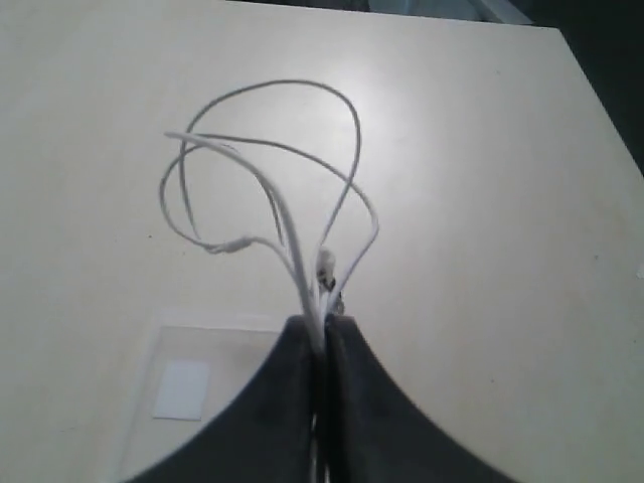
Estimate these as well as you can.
Say the depth of the spot at pixel 126,205. Tell me briefly.
14 inches or so.
Could you check if the spot at pixel 475,204 is closer to the camera than 30 inches? (Y/N)
Y
Measure the spot at pixel 89,29 to the spot at pixel 406,356, straight line. Tell me briefly.
Approximately 20 inches.
Please tell me the depth of the spot at pixel 344,198 as seen from the camera. Answer in a sentence.
It's 15 inches away.
